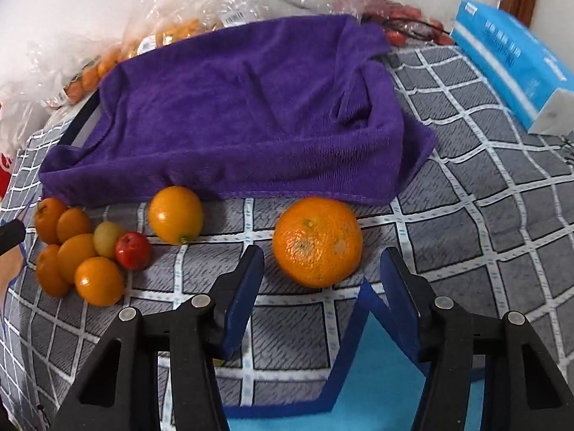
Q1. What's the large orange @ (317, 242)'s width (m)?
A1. roughly 0.040m

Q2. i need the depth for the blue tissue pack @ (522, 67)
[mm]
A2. About 150mm.

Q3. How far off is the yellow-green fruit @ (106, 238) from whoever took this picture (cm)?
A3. 12.1cm.

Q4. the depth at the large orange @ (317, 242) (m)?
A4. 0.103m from the camera.

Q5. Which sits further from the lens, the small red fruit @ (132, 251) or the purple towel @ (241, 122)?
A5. It's the purple towel.

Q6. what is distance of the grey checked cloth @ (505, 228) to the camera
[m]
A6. About 0.119m.

